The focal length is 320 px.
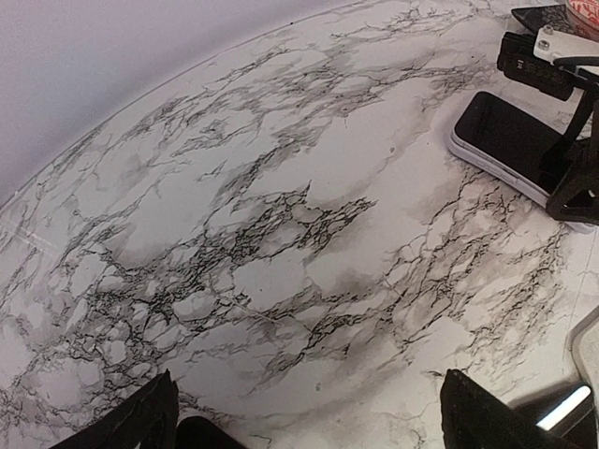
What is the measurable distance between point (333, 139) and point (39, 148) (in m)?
0.48

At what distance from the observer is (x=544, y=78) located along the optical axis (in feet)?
0.46

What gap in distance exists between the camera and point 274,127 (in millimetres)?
301

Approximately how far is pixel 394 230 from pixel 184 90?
324 mm

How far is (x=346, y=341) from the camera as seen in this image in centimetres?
20.4

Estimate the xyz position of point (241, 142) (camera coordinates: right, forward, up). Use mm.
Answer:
(-64, 302, 88)

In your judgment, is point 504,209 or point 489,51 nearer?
point 504,209

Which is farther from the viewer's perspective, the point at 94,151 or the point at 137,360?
the point at 94,151

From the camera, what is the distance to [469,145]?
22.8 centimetres

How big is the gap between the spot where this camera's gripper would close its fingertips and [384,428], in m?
0.12

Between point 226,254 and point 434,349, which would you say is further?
point 226,254

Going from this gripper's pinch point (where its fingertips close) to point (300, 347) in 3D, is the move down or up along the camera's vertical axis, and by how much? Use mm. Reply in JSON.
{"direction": "down", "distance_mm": 27}

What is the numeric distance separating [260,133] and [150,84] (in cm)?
24.8

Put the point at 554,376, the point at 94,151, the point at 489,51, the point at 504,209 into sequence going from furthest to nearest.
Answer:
the point at 94,151, the point at 489,51, the point at 504,209, the point at 554,376

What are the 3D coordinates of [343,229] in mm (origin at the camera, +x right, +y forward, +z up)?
(29, 240, 1)

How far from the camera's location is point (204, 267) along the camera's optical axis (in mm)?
250

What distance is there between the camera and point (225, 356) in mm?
215

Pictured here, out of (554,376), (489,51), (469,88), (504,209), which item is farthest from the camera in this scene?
(489,51)

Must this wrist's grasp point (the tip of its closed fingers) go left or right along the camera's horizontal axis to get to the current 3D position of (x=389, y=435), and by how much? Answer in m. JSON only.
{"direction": "right", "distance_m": 0.054}

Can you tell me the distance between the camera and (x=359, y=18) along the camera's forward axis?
1.225 feet

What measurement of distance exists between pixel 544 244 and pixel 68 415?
45.1cm

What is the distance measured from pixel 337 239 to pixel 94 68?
42.3 cm

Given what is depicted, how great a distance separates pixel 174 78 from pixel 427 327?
0.44 m

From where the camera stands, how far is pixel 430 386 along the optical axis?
0.18 metres

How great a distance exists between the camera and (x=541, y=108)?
25.4 cm

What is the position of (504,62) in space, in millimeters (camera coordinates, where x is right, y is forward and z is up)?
(124, 150, 105)

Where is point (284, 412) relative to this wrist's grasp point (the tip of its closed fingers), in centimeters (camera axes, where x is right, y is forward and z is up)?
(-1.6, 9.8, -7.0)
